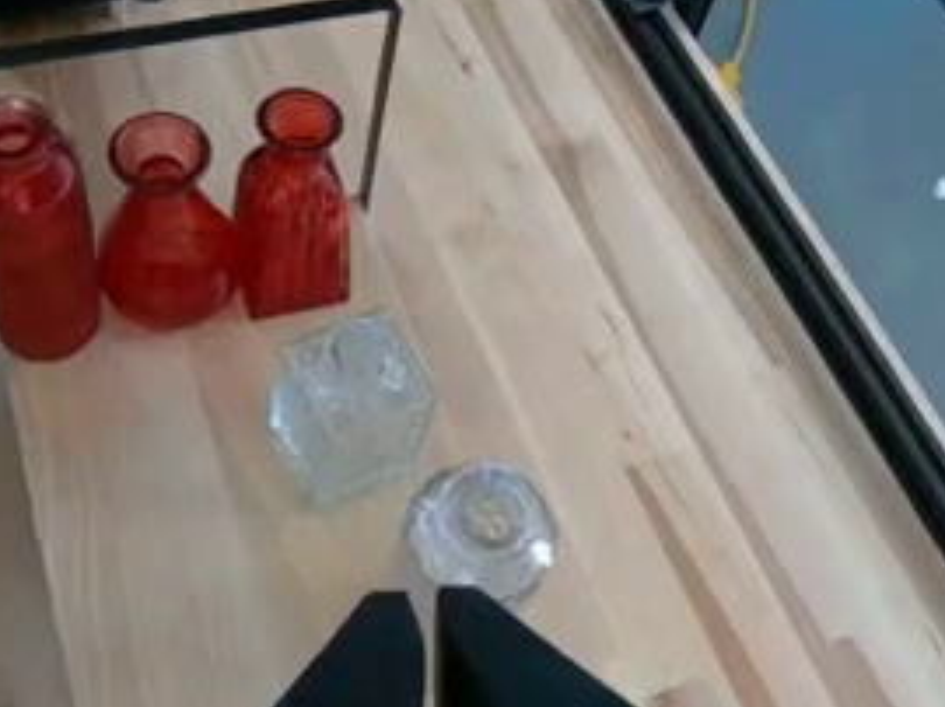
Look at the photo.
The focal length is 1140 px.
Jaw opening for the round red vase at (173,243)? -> ~0.053 m
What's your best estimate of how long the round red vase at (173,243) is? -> ~0.101 m
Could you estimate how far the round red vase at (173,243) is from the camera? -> ~0.505 m
